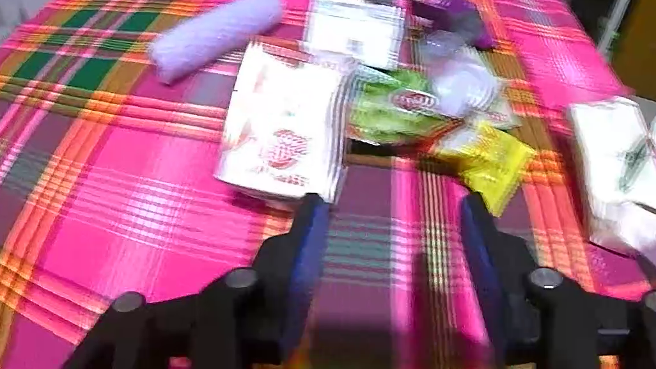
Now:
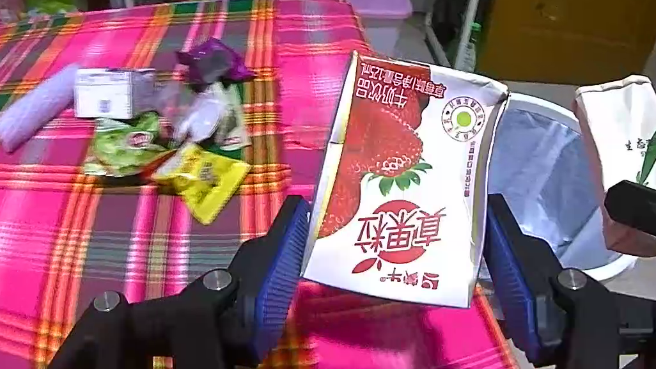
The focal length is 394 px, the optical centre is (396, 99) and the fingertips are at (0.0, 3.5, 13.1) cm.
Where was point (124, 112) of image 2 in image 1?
[385, 60]
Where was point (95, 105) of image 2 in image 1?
[341, 44]
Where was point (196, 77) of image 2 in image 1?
[435, 35]
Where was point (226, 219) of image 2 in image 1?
[515, 210]
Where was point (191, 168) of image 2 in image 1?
[488, 145]
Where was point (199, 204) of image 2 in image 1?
[491, 190]
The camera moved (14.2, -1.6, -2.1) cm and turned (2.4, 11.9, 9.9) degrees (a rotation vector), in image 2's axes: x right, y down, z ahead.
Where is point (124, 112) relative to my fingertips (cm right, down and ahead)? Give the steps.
Same point in image 1: (385, 60)
Lens distortion: too large to triangulate
Depth ≈ 23.5 cm
Right of the camera ≈ -19.6 cm
Down from the camera ≈ 0.9 cm
From the fingertips = (right, down, depth) - fingertips = (-19.6, 0.9, 23.5) - (0.0, 3.5, 13.1) = (-19.6, -2.6, 10.4) cm
Is that point where the fingertips would close? no
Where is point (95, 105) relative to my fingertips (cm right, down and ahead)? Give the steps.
Same point in image 1: (341, 44)
Lens distortion: too large to triangulate
Depth ≈ 22.8 cm
Right of the camera ≈ -22.2 cm
Down from the camera ≈ 0.4 cm
From the fingertips = (right, down, depth) - fingertips = (-22.2, 0.4, 22.8) - (0.0, 3.5, 13.1) = (-22.2, -3.1, 9.7) cm
Is that point where the fingertips would close? no
